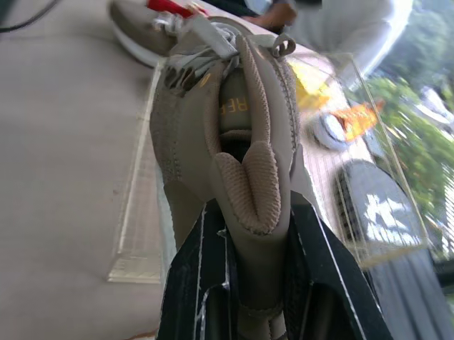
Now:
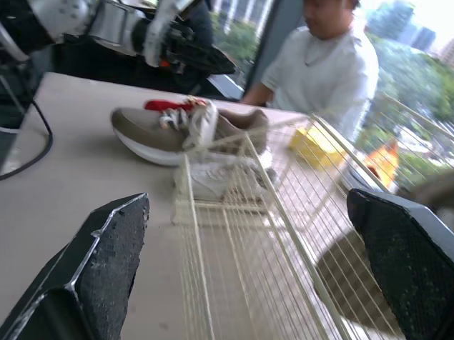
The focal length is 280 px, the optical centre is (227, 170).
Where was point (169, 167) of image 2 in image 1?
[152, 68]
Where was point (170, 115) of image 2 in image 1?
[166, 18]
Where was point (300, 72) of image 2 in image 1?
[327, 1]
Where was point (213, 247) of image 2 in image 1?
hidden
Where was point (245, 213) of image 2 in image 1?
hidden
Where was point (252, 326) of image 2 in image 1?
hidden
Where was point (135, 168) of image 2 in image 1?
[122, 62]
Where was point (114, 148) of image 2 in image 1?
[107, 37]
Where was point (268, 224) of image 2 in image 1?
hidden
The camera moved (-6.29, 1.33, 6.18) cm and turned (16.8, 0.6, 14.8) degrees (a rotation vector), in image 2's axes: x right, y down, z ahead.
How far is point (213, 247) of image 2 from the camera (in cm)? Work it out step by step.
Match in image 1: hidden, so can't triangulate
Depth by eye ≈ 35.7 cm
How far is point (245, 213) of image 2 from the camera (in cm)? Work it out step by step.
Match in image 1: hidden, so can't triangulate
Depth by eye ≈ 42.3 cm
